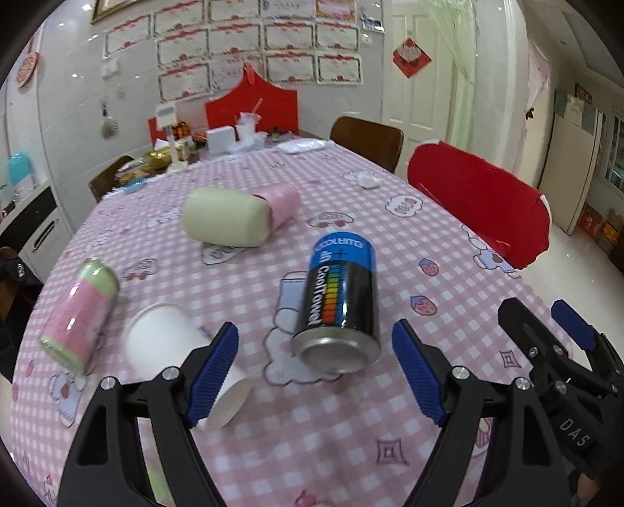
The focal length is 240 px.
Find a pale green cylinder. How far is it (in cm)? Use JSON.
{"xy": [226, 218], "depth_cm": 27.3}
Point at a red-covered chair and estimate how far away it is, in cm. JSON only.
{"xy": [480, 202], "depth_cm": 47.7}
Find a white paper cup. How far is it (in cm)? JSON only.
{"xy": [171, 343], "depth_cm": 13.6}
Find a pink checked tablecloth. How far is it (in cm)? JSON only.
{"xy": [312, 429], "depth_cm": 14.7}
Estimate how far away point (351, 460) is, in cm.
12.6
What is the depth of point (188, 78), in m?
0.796
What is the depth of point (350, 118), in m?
0.881
